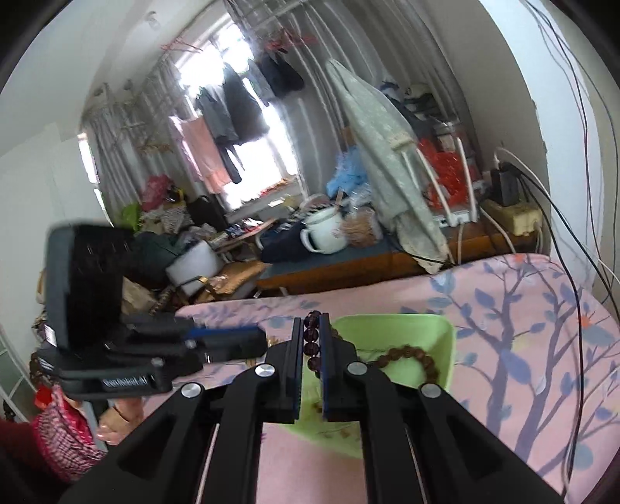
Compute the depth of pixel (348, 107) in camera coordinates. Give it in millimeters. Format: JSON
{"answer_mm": 344}
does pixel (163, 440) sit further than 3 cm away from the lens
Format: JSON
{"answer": true}
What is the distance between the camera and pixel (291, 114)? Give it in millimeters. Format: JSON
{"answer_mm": 1444}
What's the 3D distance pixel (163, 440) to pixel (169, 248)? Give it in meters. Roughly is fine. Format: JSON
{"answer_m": 2.00}
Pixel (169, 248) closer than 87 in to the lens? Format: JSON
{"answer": true}
